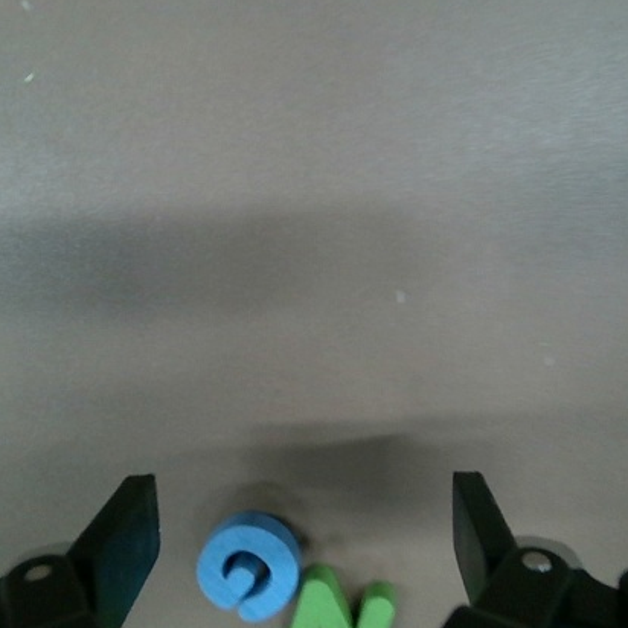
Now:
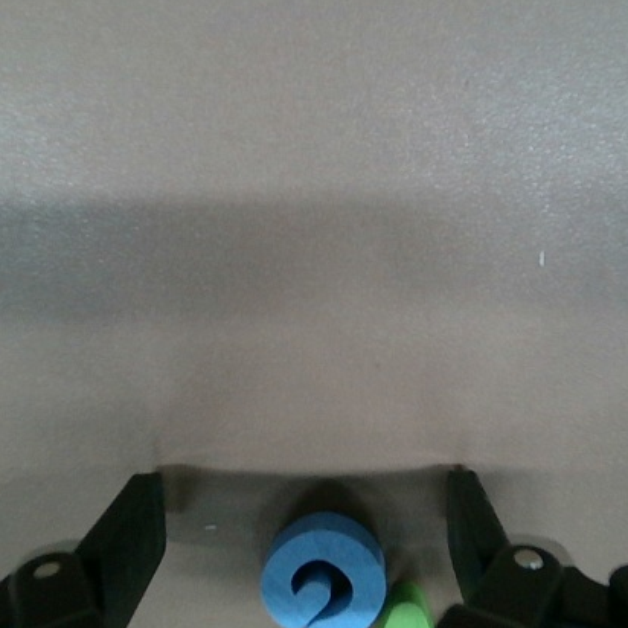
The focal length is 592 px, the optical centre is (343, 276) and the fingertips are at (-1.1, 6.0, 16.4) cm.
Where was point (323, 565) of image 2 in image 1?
[247, 554]
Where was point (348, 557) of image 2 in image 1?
[266, 548]
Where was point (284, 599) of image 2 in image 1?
[216, 583]
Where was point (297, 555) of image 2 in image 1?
[226, 546]
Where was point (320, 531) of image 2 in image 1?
[242, 527]
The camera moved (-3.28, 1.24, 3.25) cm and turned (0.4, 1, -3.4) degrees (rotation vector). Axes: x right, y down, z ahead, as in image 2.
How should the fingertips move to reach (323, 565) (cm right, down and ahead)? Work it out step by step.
Same point in image 1: (247, 554)
Lens distortion: small
With the camera's turn undone = (247, 554) rotated by (-0.4, -1, 3.4) degrees = (219, 553)
Disparity in x = 219 - 323 = -104 px
Pixels from centre = 219 - 343 = -124 px
Depth = (focal length · move right - pixels from centre · move ahead) / disparity = (592 · (-3.28) - (-124) · 3.25) / (-104) = (-1941.76 - (-403)) / (-104) = -1538.76 / (-104) = 14.8 cm
Right of the camera = (x - centre x) · depth / focal length = (323 - 343) · 14.8 / 592 = -0.5 cm
Down from the camera = (y - centre y) · depth / focal length = (565 - 276) · 14.8 / 592 = 7.2 cm
Offset = (right, down, depth) - fingertips = (-0.5, 7.2, 14.8) - (-1.1, 6.0, 16.4) = (0.6, 1.2, -1.6) cm
Would closing now pinch that exact spot? maybe
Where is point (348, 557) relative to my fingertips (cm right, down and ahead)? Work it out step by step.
Same point in image 1: (266, 548)
Lens distortion: small
With the camera's turn undone = (266, 548) rotated by (-0.4, -1, 3.4) degrees = (239, 548)
Disparity in x = 239 - 348 = -109 px
Pixels from centre = 239 - 343 = -104 px
Depth = (focal length · move right - pixels from centre · move ahead) / disparity = (592 · (-3.28) - (-104) · 3.25) / (-109) = (-1941.76 - (-338)) / (-109) = -1603.76 / (-109) = 14.7 cm
Right of the camera = (x - centre x) · depth / focal length = (348 - 343) · 14.7 / 592 = 0.1 cm
Down from the camera = (y - centre y) · depth / focal length = (557 - 276) · 14.7 / 592 = 7.0 cm
Offset = (right, down, depth) - fingertips = (0.1, 7.0, 14.7) - (-1.1, 6.0, 16.4) = (1.2, 1.0, -1.7) cm
Would closing now pinch that exact spot? yes
